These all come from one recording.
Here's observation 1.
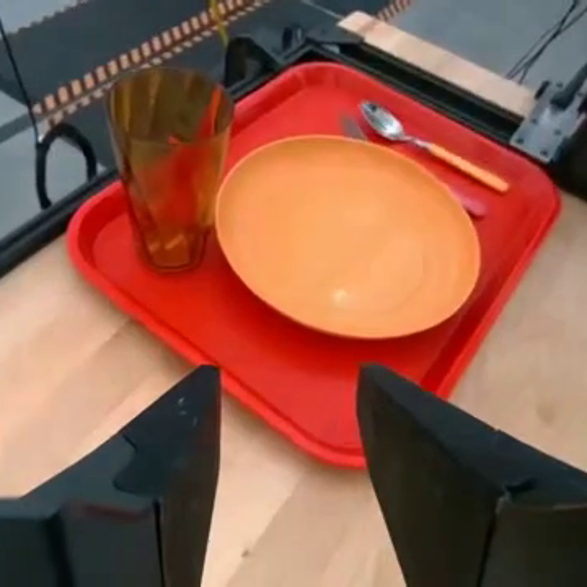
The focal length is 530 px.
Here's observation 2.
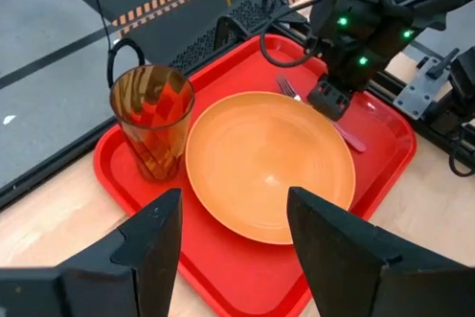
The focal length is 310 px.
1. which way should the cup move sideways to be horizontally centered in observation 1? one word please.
right
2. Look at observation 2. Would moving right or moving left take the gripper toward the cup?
left
